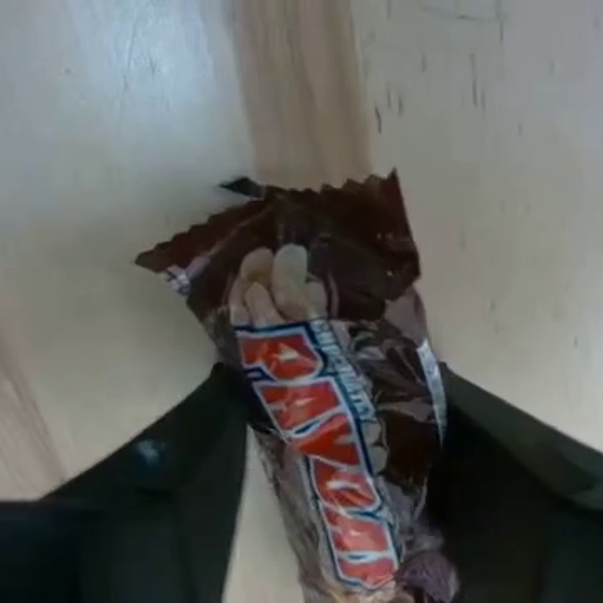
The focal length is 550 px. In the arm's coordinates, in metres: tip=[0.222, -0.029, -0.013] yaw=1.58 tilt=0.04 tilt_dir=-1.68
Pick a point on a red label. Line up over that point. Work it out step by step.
Red label: at (334, 394)
Spot straight below the gripper: (343, 392)
Error right in the image ≈ -0.003 m
Error up in the image ≈ 0.013 m
Image right, in the arm's axes = (cos(yaw), sin(yaw)) = (cos(1.58), sin(1.58)) = (-0.009, 1.000)
Image up, in the arm's axes = (-sin(yaw), cos(yaw)) = (-1.000, -0.009)
Move = error right * image right + error up * image up = -0.003 * (-0.009, 1.000) + 0.013 * (-1.000, -0.009) = (-0.013, -0.003) m
Target = tip + move = (0.222, -0.029) + (-0.013, -0.003) = (0.209, -0.032) m
Length of the move = sqrt((-0.013)^2 + (-0.003)^2) = 0.013 m
Lined up to begin with (within 0.02 m)? 0.013 < 0.02, so yes
